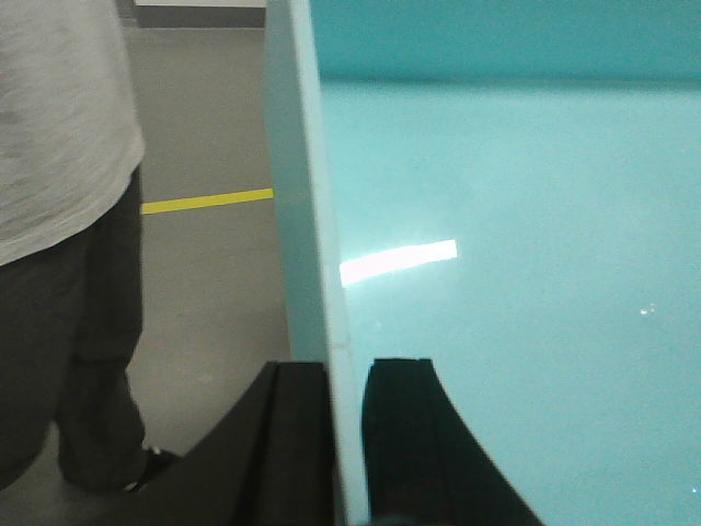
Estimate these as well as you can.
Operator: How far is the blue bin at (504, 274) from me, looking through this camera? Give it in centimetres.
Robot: around 22.1 cm
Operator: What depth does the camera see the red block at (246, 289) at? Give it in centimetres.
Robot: There isn't a red block in this view.
